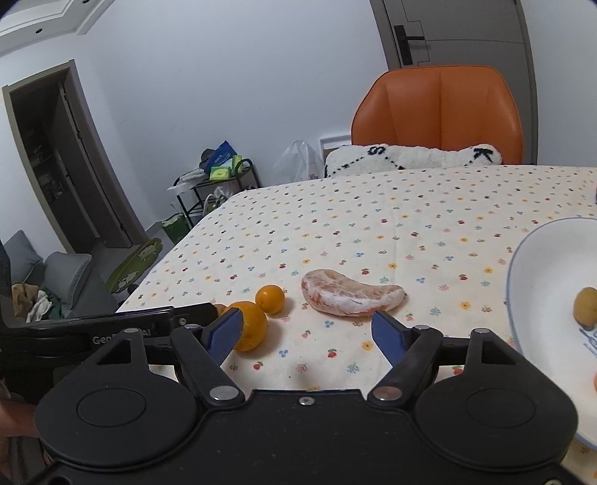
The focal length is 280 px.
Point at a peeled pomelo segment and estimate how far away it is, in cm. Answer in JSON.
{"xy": [330, 292], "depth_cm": 21.0}
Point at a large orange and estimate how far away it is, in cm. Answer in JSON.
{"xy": [253, 317], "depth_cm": 20.1}
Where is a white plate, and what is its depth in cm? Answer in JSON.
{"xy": [544, 280], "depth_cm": 15.4}
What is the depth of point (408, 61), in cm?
120.1
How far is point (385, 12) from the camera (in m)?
1.053
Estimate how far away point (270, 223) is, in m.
0.385
